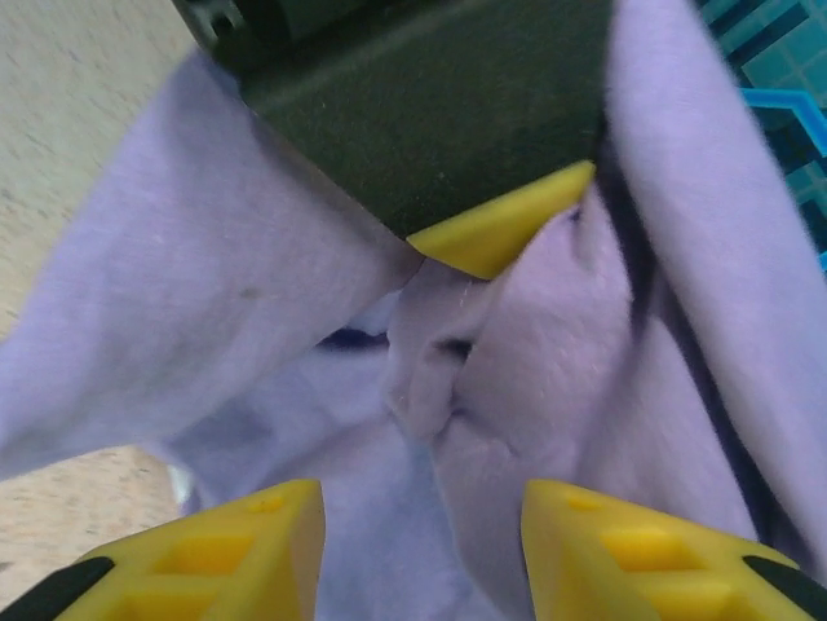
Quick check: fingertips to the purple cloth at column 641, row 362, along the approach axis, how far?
0.6 cm.
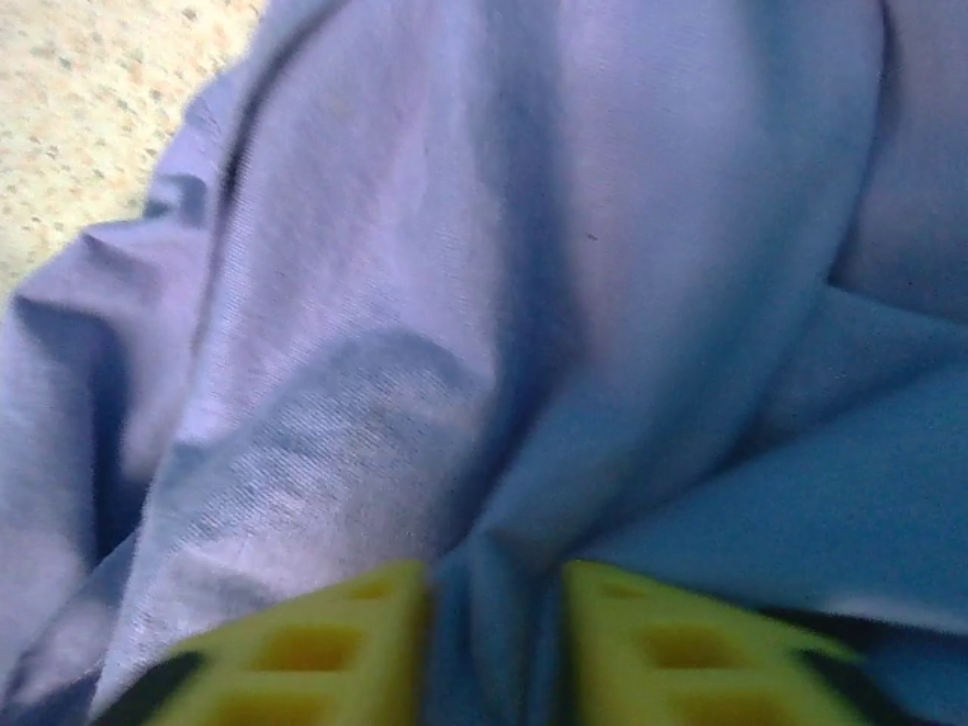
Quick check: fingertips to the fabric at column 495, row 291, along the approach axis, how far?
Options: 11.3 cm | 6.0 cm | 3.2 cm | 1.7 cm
3.2 cm
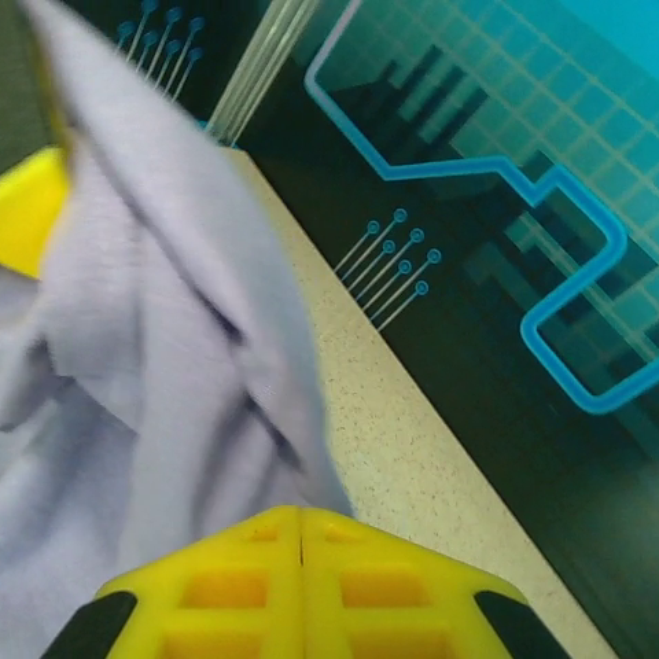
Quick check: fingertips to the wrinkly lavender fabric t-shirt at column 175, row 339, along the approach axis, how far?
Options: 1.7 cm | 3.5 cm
3.5 cm
